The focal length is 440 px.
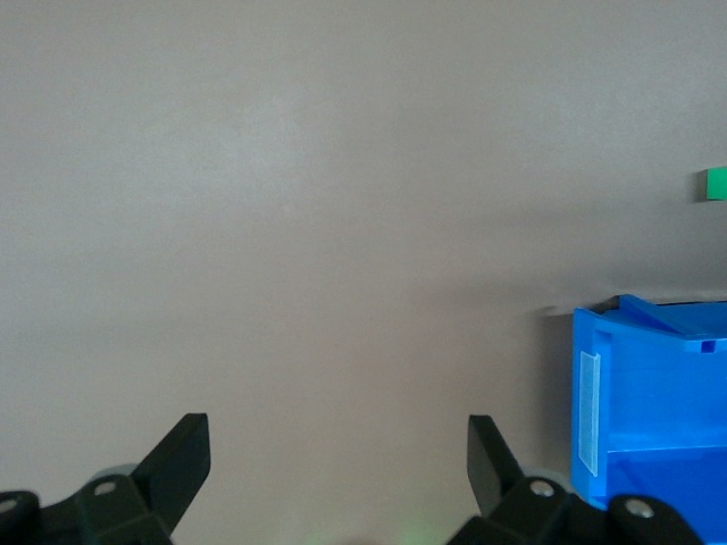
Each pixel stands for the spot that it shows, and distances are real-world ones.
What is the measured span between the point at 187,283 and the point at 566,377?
0.513 metres

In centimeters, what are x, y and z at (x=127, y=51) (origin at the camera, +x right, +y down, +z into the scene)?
(-28.6, -27.1, 52.3)

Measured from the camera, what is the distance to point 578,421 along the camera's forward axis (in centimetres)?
55.5

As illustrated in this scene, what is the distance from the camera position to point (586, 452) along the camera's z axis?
54.5 cm

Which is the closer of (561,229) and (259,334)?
(561,229)

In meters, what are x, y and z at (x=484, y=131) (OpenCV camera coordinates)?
(0.138, -0.172, 0.515)

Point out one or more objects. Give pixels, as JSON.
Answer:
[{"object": "green cube", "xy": [715, 182]}]

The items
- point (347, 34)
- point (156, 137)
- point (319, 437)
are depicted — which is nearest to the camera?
point (347, 34)

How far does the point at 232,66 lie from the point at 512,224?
38.6cm

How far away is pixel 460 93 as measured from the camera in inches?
20.00

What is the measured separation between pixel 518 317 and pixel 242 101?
0.433 meters

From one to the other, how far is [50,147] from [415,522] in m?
0.710

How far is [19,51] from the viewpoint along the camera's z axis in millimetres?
531

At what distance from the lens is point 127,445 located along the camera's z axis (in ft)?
2.109

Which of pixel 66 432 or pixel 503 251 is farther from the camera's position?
pixel 66 432

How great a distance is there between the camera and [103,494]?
10.2 centimetres

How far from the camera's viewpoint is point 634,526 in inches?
3.57

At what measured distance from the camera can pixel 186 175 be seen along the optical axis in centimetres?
55.0
